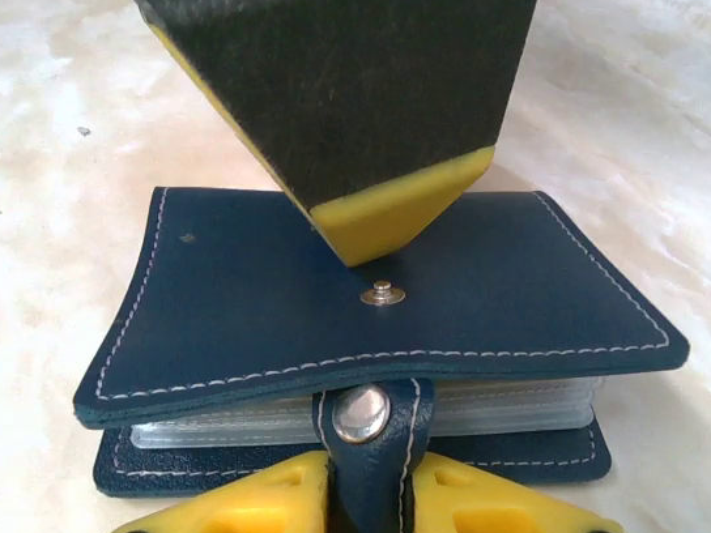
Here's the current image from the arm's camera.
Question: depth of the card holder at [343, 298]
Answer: 97 millimetres.

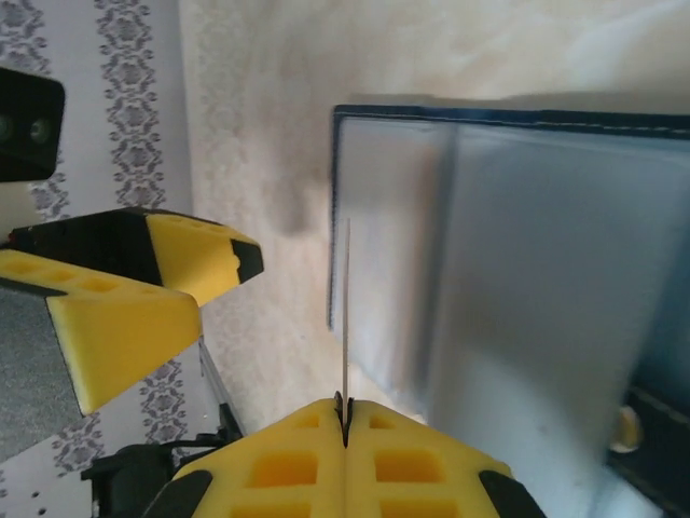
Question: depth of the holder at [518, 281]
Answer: 97 millimetres.

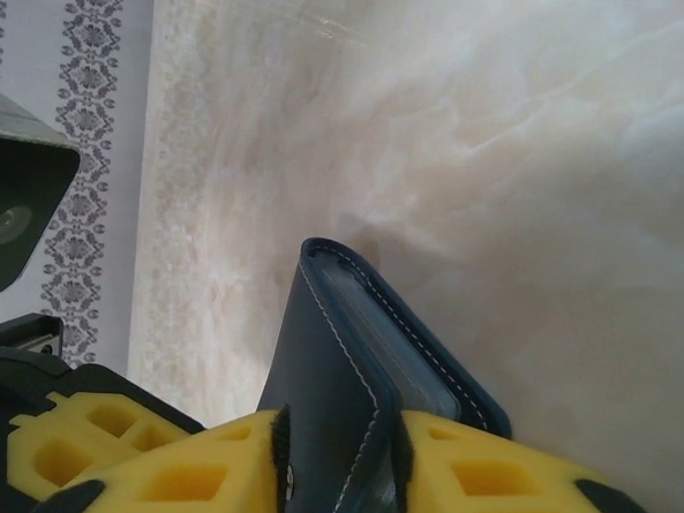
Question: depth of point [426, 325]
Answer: 115 millimetres.

